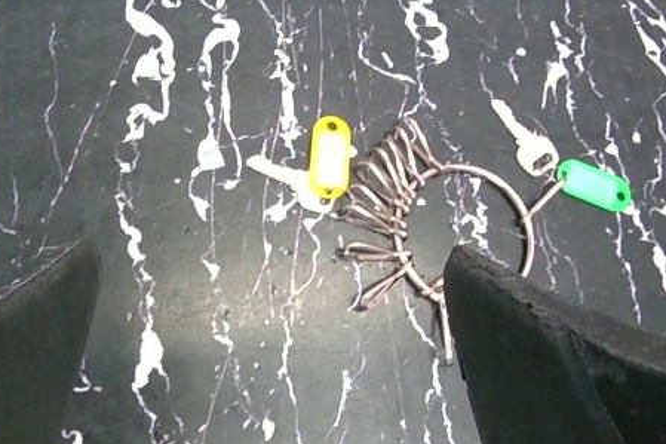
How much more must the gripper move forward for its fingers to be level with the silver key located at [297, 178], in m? 0.125 metres
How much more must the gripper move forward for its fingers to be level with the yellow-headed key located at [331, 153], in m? 0.138 metres
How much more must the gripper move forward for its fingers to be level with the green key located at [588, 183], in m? 0.140 metres
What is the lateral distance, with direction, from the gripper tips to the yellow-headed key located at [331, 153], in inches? 1.3 inches right
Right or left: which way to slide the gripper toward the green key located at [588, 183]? Right
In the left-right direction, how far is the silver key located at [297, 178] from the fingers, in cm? 1.3 centimetres right
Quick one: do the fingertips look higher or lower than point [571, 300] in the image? Higher
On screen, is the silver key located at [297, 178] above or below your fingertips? Above
